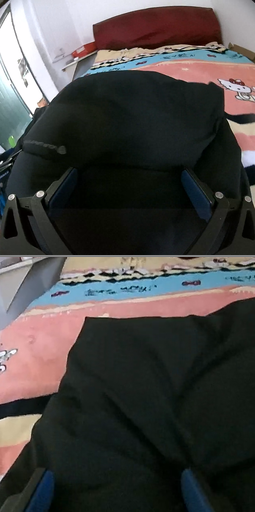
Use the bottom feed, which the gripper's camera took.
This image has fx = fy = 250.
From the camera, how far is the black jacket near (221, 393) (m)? Estimated at 0.138 m.
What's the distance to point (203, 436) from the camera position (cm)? I'd say 12.7 cm.
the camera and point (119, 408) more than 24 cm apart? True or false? false
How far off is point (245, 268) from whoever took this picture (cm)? About 91.6 cm.
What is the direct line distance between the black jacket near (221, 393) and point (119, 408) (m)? I get 0.061 m.
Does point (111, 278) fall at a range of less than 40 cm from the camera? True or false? false
